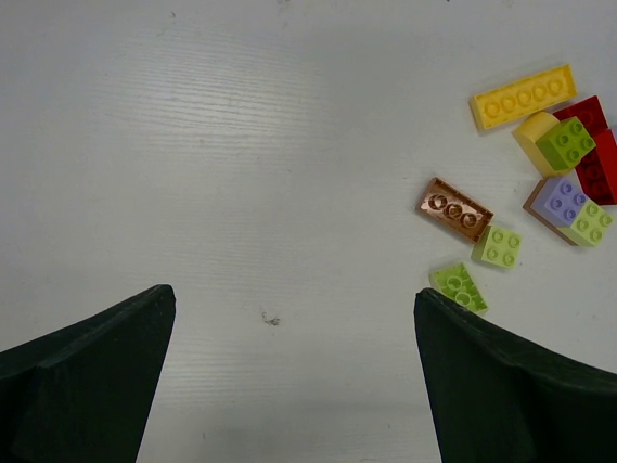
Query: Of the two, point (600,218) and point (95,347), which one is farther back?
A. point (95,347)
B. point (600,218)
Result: B. point (600,218)
